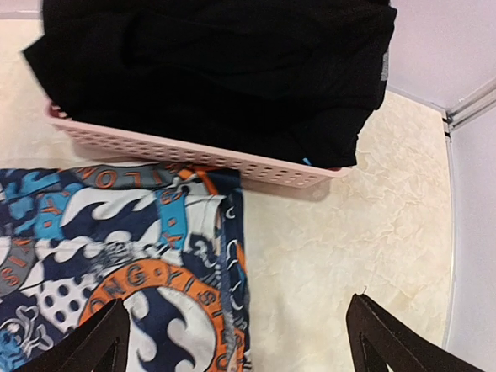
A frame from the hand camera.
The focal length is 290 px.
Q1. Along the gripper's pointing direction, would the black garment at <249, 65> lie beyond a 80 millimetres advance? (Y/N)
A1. Y

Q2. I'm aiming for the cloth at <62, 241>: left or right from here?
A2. left

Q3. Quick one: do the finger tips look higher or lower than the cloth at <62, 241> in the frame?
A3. lower

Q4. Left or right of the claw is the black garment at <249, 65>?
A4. right

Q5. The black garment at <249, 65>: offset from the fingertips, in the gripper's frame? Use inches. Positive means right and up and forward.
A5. [0.4, 2.8, 6.8]

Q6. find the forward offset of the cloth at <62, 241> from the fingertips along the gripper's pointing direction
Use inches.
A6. 4.8

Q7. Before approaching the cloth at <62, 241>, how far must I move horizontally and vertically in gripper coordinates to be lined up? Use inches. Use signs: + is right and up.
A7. [-6.5, -2.9]

